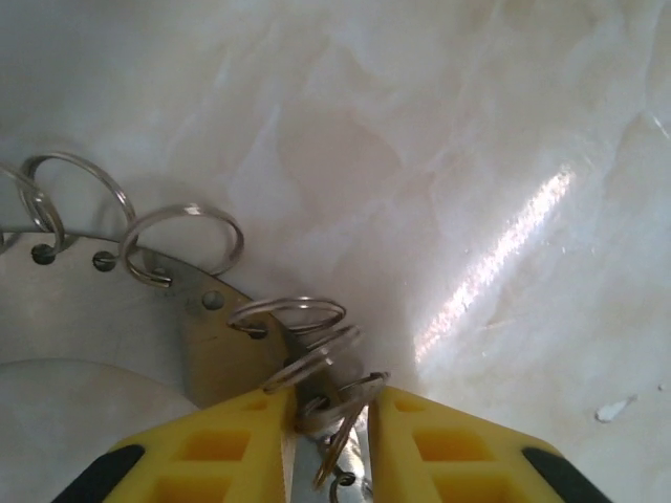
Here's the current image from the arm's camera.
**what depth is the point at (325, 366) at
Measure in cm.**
9.2 cm

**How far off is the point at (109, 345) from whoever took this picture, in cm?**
8.7 cm

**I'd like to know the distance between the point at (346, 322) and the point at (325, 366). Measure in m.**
0.011 m

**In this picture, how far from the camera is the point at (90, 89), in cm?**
7.8 cm

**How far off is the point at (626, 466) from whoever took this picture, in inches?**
4.4 in

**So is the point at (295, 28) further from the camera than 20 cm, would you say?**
no

